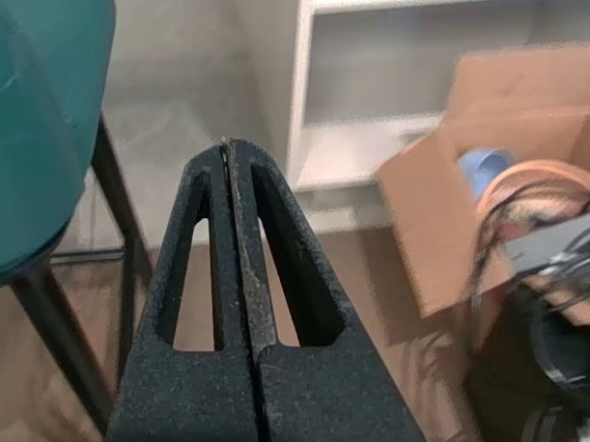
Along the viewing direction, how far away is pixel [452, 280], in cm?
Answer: 89 cm
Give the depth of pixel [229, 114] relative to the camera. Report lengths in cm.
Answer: 138 cm
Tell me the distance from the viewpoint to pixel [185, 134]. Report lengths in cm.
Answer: 132 cm
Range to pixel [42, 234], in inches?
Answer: 16 in
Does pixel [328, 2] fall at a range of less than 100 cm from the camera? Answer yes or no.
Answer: yes
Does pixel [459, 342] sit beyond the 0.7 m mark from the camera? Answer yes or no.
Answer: yes
